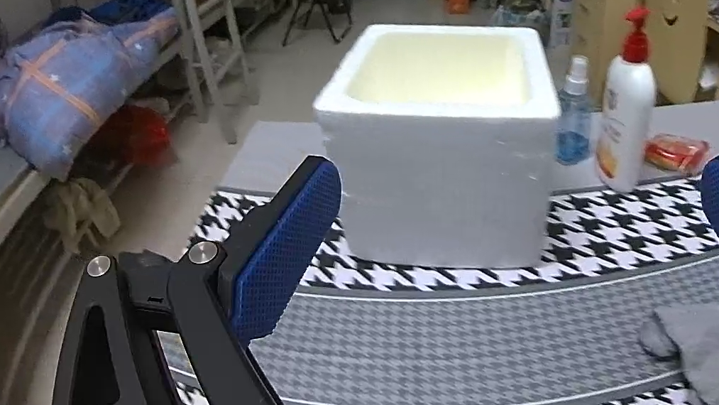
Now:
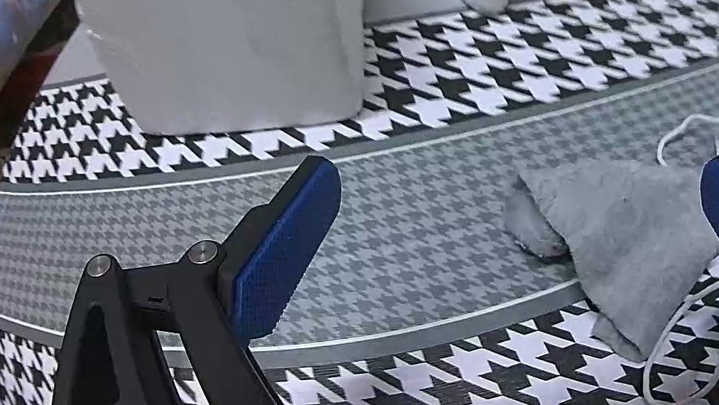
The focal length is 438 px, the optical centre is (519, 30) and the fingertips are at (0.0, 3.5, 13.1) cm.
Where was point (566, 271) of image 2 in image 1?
[672, 365]
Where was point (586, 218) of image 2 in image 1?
[691, 335]
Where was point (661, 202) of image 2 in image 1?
out of view
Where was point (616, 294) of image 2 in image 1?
[702, 376]
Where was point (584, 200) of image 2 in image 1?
[690, 325]
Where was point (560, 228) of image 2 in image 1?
[676, 340]
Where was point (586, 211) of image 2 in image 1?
[691, 331]
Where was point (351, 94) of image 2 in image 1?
[537, 252]
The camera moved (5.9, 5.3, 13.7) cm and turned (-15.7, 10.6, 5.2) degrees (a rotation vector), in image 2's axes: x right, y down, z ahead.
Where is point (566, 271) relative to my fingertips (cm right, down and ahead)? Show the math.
Match in image 1: (672, 365)
Lens distortion: too large to triangulate
Estimated depth ≈ 17.7 cm
Right of the camera ≈ 2.1 cm
Down from the camera ≈ 10.9 cm
Offset = (right, down, depth) - fingertips = (2.1, 10.9, 17.7) - (0.0, 3.5, 13.1) = (2.1, 7.4, 4.6) cm
Would closing now pinch that exact spot? no
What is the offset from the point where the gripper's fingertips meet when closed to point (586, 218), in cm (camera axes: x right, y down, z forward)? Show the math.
Match in image 1: (691, 335)
Lens distortion: too large to triangulate
Estimated depth ≈ 15.9 cm
Right of the camera ≈ 2.6 cm
Down from the camera ≈ 7.3 cm
Offset = (right, down, depth) - fingertips = (2.6, 7.3, 15.9) - (0.0, 3.5, 13.1) = (2.6, 3.8, 2.8) cm
Would closing now pinch that exact spot? no
